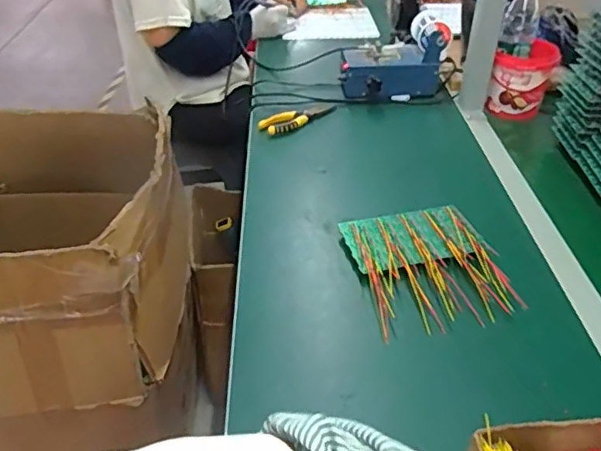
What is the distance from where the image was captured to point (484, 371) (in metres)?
0.59

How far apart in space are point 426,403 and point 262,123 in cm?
61.8

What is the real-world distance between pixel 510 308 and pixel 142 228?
49.6cm

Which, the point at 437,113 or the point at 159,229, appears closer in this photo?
the point at 159,229

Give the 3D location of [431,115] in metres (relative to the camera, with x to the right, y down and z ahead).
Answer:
(0.252, -0.213, 1.094)

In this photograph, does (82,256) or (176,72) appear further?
(176,72)

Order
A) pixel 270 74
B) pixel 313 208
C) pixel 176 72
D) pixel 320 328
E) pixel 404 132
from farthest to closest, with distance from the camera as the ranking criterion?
pixel 176 72, pixel 270 74, pixel 404 132, pixel 313 208, pixel 320 328

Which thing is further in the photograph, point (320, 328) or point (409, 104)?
point (409, 104)

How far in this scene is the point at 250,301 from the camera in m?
0.69

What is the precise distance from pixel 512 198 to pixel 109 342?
63.1 cm

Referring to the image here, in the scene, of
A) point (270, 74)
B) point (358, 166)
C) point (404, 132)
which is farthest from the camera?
point (270, 74)

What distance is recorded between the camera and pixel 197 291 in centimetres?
114.4

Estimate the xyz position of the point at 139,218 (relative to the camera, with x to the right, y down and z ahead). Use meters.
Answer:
(-0.226, -0.009, 0.792)

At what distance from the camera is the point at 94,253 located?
71.8 cm

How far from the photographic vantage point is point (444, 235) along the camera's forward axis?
75.9cm

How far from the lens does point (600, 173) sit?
872 mm

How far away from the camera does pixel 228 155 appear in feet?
4.96

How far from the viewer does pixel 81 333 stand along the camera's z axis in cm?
77.1

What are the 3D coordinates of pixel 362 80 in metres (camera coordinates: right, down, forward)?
(0.121, -0.285, 1.111)

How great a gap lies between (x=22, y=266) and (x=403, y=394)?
48.8 cm

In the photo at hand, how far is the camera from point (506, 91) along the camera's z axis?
1074mm

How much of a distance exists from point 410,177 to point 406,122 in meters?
0.18

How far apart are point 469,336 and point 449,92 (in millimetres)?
673
